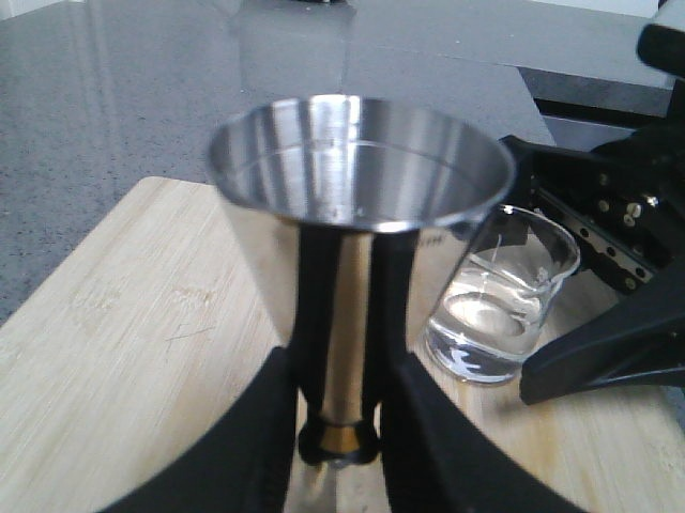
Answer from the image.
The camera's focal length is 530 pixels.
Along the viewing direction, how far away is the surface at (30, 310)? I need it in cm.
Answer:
22.5
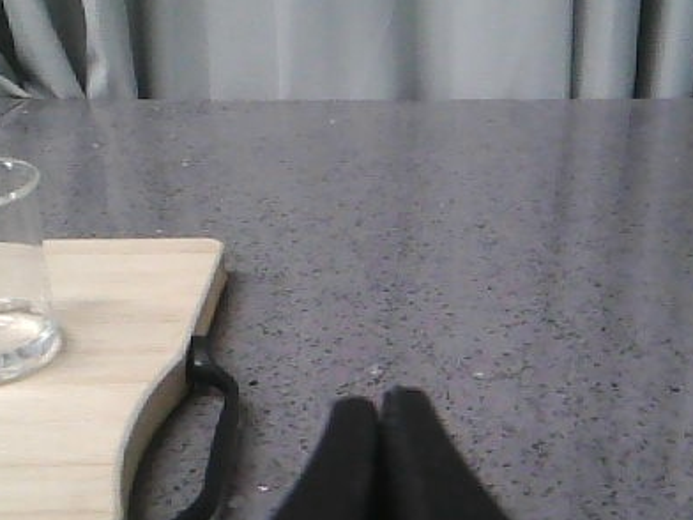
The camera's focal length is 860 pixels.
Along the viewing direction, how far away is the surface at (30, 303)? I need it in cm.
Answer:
28.4
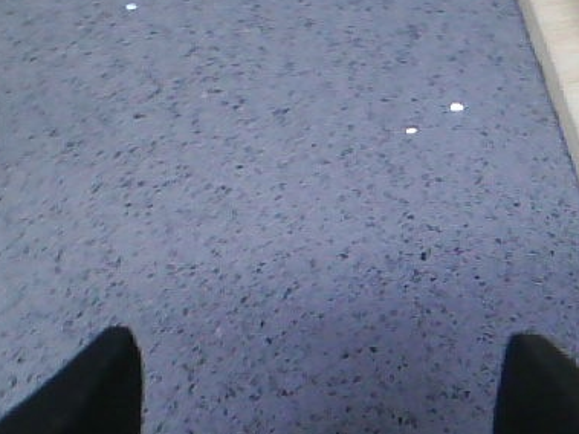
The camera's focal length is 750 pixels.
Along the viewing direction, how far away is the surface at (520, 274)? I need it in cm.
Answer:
30.8
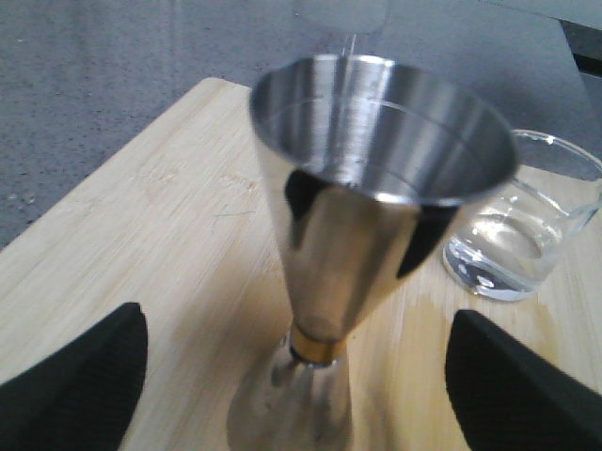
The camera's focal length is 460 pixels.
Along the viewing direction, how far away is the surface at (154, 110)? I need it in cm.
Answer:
31.6
